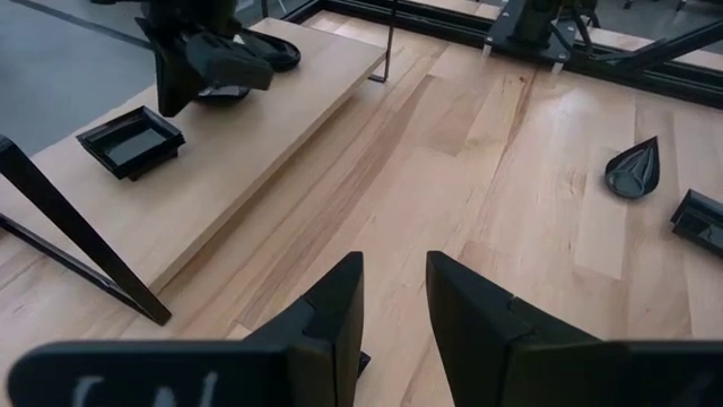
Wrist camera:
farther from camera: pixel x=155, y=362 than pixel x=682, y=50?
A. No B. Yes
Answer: A
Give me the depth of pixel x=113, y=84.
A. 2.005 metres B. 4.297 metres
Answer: A
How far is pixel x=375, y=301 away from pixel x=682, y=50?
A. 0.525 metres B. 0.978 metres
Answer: A
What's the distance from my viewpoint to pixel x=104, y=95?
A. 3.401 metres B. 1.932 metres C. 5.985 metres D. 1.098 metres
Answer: B
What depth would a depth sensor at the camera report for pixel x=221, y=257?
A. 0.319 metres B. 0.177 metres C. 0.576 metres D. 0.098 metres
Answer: A
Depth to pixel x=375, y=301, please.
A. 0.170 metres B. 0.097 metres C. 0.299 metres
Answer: C
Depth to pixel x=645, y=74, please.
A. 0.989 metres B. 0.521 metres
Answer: B
